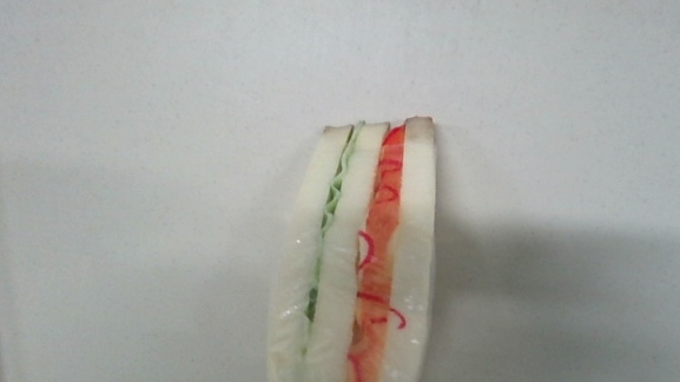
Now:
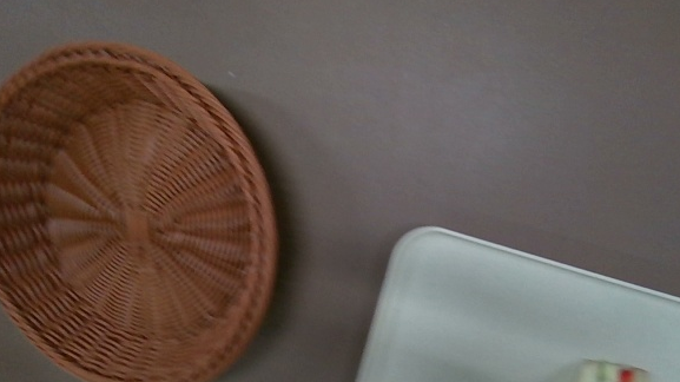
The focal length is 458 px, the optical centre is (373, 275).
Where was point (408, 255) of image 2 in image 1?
out of view
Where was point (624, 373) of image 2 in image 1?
[393, 131]
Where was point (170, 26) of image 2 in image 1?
out of view
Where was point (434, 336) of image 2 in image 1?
[60, 154]
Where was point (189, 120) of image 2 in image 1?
out of view
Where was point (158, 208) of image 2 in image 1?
out of view
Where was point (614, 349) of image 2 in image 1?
[368, 97]
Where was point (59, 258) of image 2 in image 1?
out of view
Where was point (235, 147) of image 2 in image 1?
out of view
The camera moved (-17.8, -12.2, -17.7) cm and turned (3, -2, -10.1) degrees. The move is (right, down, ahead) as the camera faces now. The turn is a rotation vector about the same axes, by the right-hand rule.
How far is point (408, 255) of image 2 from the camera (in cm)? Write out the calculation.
Same point in image 1: out of view, so can't triangulate
Depth ≈ 38.2 cm
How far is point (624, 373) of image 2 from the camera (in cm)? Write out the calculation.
Same point in image 1: (393, 131)
Lens distortion: small
Corrected for the turn = (393, 131) rotated by (-3, 2, 10.1) degrees = (431, 163)
Parallax in y = 163 − 373 = -210 px
Pixels from centre = 163 − 275 = -112 px
Depth = (focal length × move down − pixels from centre × move ahead) ÷ parallax = (458 × (-12.2) − (-112) × (-17.7)) ÷ (-210) = (-5587.6 − 1982.4) ÷ (-210) = -7570 ÷ (-210) = 36.0 cm
